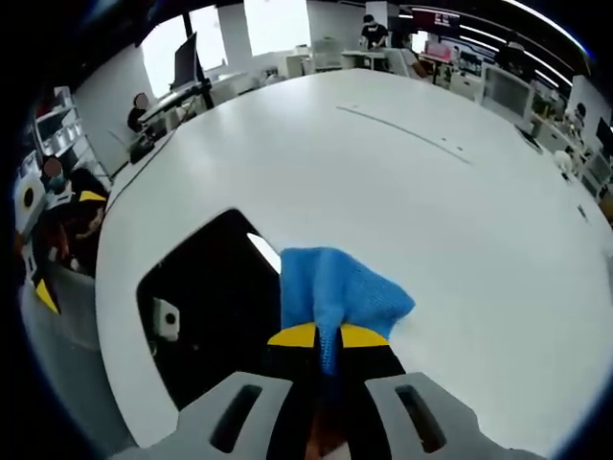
Measured from the camera, the blue cloth seen at (335,290) is 117 mm away.
Checking the surface at (344,335) against the surface at (270,77), the farther from the camera turns out to be the surface at (270,77).
Out of the surface at (204,159) and the surface at (283,214), the one further from the camera is the surface at (204,159).
In this image, the depth of the surface at (258,260) is roughly 163 mm.
Between the surface at (269,214) and the surface at (237,184), the object deeper in the scene is the surface at (237,184).
From the blue cloth seen at (335,290) to the surface at (237,184) it is 193 mm.
Going straight from the surface at (269,214) to the surface at (204,159) covers 211 mm.
